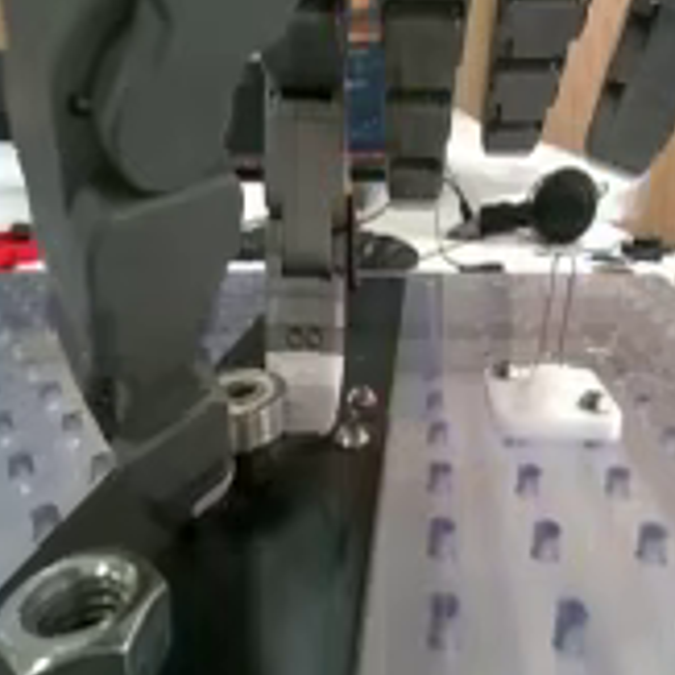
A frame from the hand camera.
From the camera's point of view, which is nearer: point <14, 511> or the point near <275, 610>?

The point near <275, 610>

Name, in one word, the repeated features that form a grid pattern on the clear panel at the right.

Holes

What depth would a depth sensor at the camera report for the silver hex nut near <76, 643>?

0.070 m

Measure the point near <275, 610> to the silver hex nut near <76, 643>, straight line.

0.039 m

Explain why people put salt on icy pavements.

Salt lowers the freezing point of water, which helps the ice melt and makes the pavement less slippery.

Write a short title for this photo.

Robot gripper handling metal hardware

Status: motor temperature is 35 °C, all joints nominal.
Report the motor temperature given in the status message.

The motor temperature is 35 °C.

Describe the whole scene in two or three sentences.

Dark grey gripper fingers reach down over a workbench, with a metal ring between them and a metal nut in the foreground. A dark strip runs between clear panels, and a white piece with two thin upright wires sits on the right. More equipment and a black round-headed object are visible in the blurry background.

